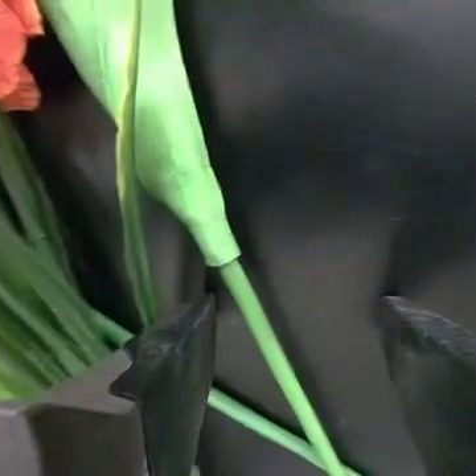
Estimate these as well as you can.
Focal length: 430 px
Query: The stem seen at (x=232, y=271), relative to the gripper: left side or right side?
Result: Left
